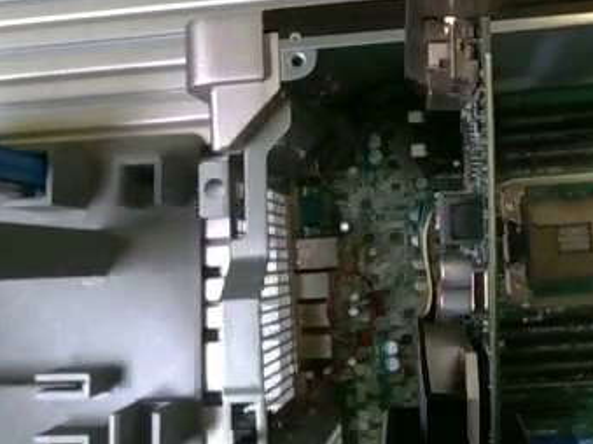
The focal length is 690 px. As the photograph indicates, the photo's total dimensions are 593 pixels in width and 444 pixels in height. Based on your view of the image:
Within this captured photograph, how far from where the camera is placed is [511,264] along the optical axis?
398 millimetres

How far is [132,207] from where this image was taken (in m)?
0.45

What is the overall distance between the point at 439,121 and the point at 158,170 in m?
0.17

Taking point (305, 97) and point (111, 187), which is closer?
point (305, 97)

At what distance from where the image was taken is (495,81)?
15.30 inches

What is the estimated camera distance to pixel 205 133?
472mm

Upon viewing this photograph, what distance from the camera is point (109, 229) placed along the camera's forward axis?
18.79 inches

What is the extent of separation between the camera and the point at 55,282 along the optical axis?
1.584ft

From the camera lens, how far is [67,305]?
0.48m

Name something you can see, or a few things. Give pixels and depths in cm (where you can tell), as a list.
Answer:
- gpu (474, 131)
- processor socket (576, 240): 39.2 cm

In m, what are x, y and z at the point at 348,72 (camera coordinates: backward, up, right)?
(-0.338, 0.074, 0.026)

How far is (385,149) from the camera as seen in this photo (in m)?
0.42

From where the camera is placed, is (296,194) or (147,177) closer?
(296,194)

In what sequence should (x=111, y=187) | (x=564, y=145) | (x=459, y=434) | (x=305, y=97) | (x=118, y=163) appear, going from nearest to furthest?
(x=459, y=434), (x=305, y=97), (x=564, y=145), (x=118, y=163), (x=111, y=187)

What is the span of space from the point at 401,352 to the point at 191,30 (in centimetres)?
22.5

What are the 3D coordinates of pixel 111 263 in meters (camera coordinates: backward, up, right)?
(-0.476, -0.026, -0.120)

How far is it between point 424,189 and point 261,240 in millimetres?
152
